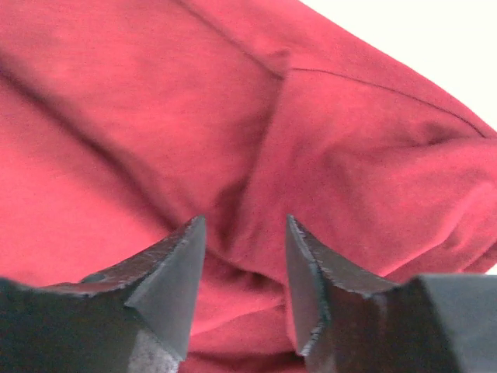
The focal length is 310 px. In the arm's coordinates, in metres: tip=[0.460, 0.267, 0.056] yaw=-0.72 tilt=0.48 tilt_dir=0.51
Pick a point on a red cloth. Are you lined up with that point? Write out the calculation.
Red cloth: pixel (152, 114)
Going straight down, the gripper lands at: (235, 190)
Error right in the picture ~ -0.042 m
Error up in the picture ~ 0.046 m
Picture right, in the arm's axes = (cos(yaw), sin(yaw)) = (cos(-0.72), sin(-0.72)) = (0.752, -0.659)
Picture up, in the arm's axes = (-sin(yaw), cos(yaw)) = (0.659, 0.752)
Move = error right * picture right + error up * picture up = -0.042 * (0.752, -0.659) + 0.046 * (0.659, 0.752) = (-0.001, 0.062) m
Goal = tip + move = (0.460, 0.267) + (-0.001, 0.062) = (0.459, 0.329) m
Distance to move = sqrt((-0.001)**2 + 0.062**2) = 0.062 m
Lined up (within 0.02 m)? 0.062 >= 0.02, so no
